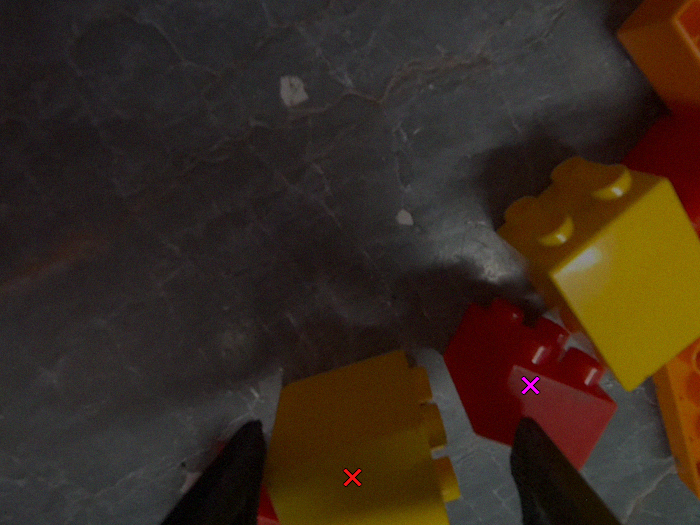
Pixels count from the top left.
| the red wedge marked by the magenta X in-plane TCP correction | Right: 3.4 centimetres, up: 1.2 centimetres. |
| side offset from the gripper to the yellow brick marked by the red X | Left: 0.7 centimetres. |
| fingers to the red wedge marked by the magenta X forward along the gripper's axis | 0.5 centimetres. |
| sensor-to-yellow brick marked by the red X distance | 9.4 centimetres. |
